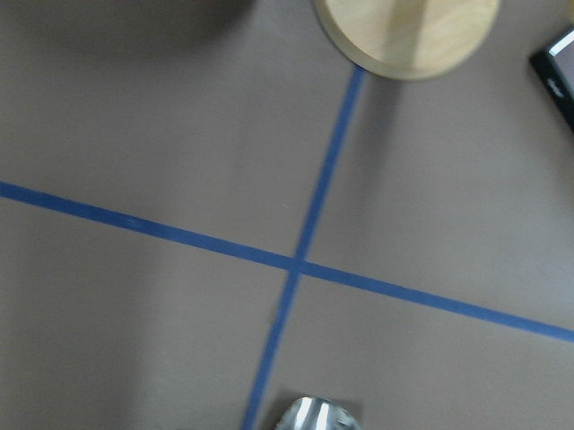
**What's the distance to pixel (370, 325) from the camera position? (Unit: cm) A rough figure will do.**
about 33 centimetres

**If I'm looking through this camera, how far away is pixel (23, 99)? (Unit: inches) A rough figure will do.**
about 11 inches

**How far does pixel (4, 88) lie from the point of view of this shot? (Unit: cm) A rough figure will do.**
about 28 centimetres

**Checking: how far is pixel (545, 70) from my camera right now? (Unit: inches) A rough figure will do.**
about 13 inches

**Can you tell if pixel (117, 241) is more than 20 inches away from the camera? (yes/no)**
no

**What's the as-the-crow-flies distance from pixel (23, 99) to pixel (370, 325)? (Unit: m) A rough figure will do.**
about 0.30 metres

